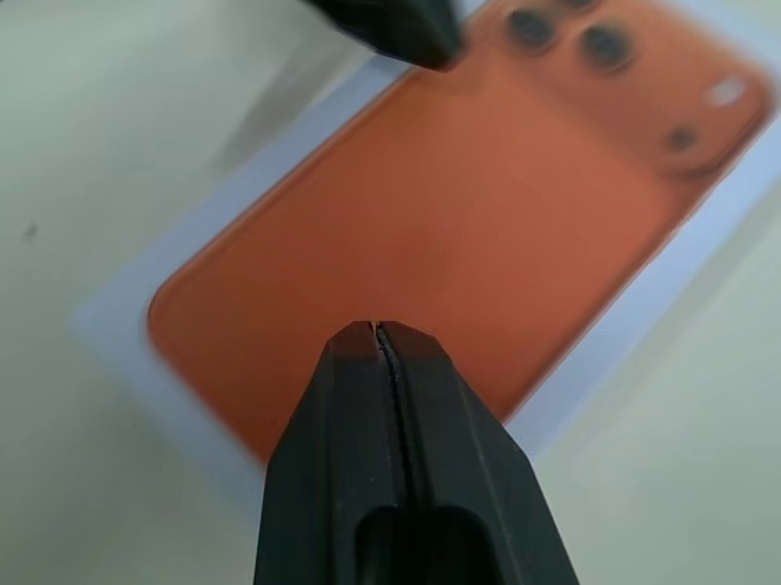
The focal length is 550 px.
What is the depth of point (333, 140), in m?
0.133
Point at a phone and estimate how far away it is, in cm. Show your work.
Position in the image: (572, 62)
Opposite edges: (369, 107), (573, 342)
Apparent span = sqrt((573 - 369)^2 + (342 - 107)^2) = 311 px
Real span: about 7.2 cm
Depth = focal length * real span / apparent span = 550 * 7.2 / 311 = 12.7 cm
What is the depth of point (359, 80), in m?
0.141
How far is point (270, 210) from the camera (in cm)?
12.4
